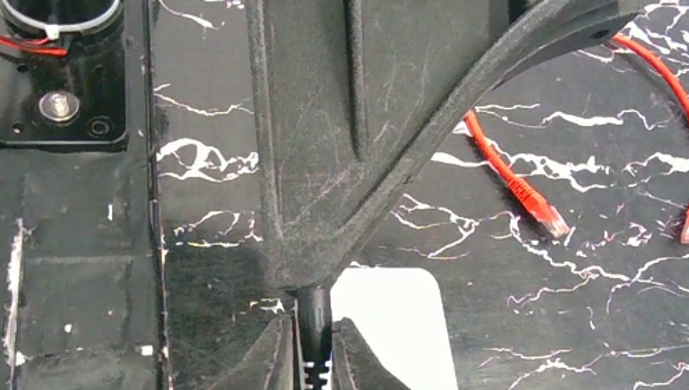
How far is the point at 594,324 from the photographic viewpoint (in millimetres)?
338

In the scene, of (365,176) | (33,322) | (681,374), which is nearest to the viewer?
(365,176)

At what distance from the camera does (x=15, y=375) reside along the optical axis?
0.251 meters

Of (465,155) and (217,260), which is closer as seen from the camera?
(217,260)

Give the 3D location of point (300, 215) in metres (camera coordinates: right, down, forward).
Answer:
(-0.010, 0.005, 0.136)

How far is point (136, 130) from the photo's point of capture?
13.16 inches

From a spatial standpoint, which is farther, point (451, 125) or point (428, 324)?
point (428, 324)

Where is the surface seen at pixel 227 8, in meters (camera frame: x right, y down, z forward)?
(-0.076, -0.119, 0.397)

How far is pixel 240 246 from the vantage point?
31.0 centimetres

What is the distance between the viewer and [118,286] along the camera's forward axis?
0.285 m

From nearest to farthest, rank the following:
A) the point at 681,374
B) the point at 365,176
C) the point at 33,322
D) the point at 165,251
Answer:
the point at 365,176 → the point at 33,322 → the point at 165,251 → the point at 681,374

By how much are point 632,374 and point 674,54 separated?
0.911ft

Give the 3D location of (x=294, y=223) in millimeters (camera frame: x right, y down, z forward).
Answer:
(-12, 7, 135)

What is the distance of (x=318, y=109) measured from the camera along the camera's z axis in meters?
0.138

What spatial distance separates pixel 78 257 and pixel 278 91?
19.7 centimetres

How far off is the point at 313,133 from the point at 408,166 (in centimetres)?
2.3

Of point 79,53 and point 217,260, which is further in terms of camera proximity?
point 79,53

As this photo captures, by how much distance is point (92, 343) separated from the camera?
0.268 m

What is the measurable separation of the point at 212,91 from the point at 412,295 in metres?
0.170

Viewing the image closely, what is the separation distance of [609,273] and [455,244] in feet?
0.319

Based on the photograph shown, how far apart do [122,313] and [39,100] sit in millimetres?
129

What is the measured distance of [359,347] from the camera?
11.8 cm

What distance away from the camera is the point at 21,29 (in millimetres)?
330
